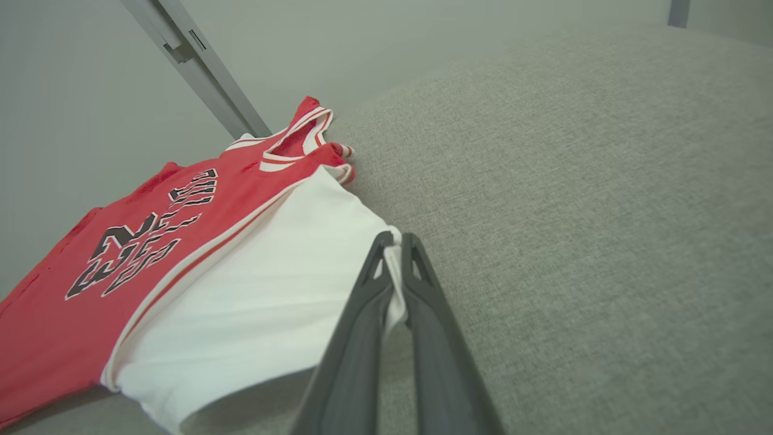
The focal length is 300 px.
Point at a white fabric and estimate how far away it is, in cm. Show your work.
Position in the image: (243, 331)
Edge pixels: (150, 416), (373, 213)
Span in the image = √((373 - 150)² + (416 - 213)²) = 302 px
True span ≈ 13.0 cm
Distance from the camera = focal length · true span / span in the image = 300 · 13.0 / 302 = 12.9 cm
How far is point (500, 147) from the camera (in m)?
0.186
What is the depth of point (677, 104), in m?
0.163
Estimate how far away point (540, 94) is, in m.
0.213
